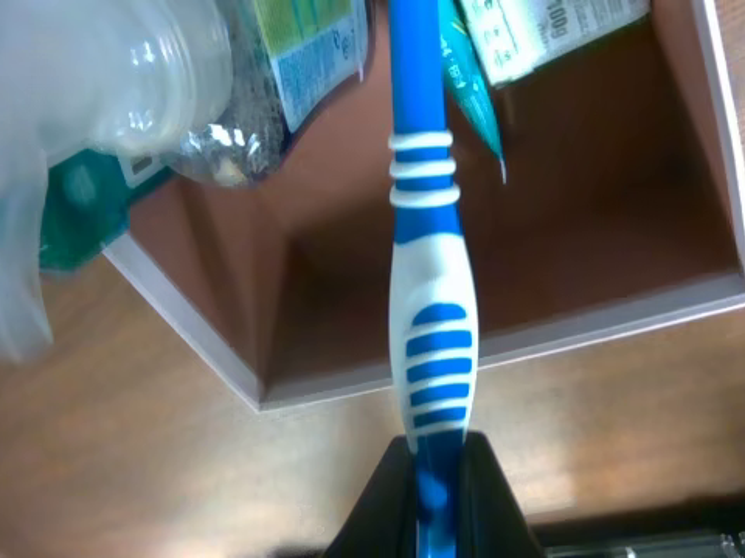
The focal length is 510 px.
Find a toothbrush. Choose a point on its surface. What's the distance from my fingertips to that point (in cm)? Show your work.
Where the fingertips would meet: pixel (422, 462), depth ≈ 9.5 cm
Toothbrush: pixel (433, 299), depth ≈ 7.3 cm
Forward = object depth - fingertip depth = 7.3 - 9.5 = -2.2 cm
Right of the fingertips ≈ 0.2 cm
Down from the fingertips ≈ -3.2 cm
Straight-line distance = √(forward² + right² + down²) = √((-2.2)² + 0.2² + (-3.2)²) = 3.9 cm
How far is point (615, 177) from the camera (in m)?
0.22
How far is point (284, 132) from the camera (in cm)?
13.4
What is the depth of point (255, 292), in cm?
23.5
